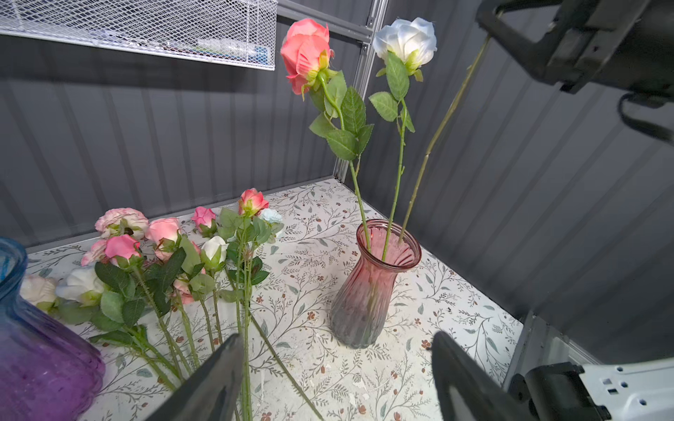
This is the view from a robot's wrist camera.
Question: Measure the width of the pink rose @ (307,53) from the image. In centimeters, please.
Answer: 6.2 centimeters

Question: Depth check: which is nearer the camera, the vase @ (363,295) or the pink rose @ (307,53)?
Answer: the pink rose

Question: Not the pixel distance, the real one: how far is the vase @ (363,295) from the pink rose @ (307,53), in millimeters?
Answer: 330 millimeters

